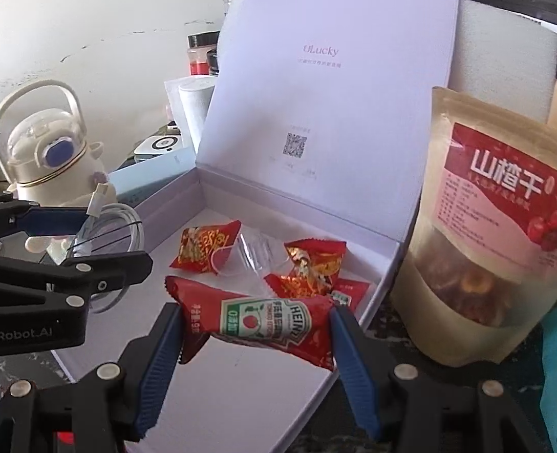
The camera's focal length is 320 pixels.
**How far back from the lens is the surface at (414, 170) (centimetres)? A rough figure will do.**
The camera is 21 cm from the surface at (414, 170).

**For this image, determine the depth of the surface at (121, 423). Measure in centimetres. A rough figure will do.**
Somewhere near 6 cm.

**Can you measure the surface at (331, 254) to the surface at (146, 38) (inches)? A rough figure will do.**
roughly 19 in

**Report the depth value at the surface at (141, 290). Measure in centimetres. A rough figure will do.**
It's about 27 cm away.

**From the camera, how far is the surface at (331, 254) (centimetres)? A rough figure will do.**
Roughly 26 cm from the viewpoint.

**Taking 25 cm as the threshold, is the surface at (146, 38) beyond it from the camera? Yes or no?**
yes

